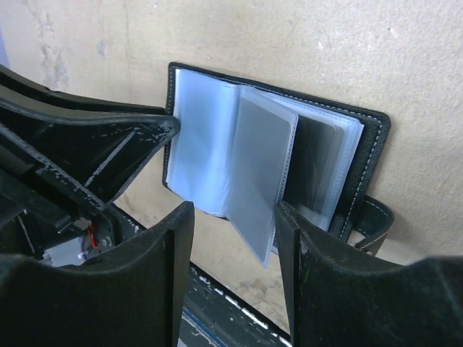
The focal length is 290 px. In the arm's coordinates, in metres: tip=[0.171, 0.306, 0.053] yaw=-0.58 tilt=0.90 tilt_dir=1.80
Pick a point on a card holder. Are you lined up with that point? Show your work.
Card holder: pixel (370, 139)
Where the gripper would land if lowered vertically: (259, 195)
Offset right in the picture ≈ 0.053 m
Offset up in the picture ≈ 0.038 m
Picture right, in the arm's axes = (cos(yaw), sin(yaw)) = (cos(-0.58), sin(-0.58)) = (0.836, -0.548)
Picture up, in the arm's axes = (-sin(yaw), cos(yaw)) = (0.548, 0.836)
Move = offset right × picture right + offset up × picture up = 0.053 × (0.836, -0.548) + 0.038 × (0.548, 0.836) = (0.065, 0.003) m
Goal = tip + move = (0.171, 0.306) + (0.065, 0.003) = (0.236, 0.309) m
Length of the move = √(0.065² + 0.003²) = 0.065 m
Lined up (within 0.02 m)? 0.065 ≥ 0.02, so no
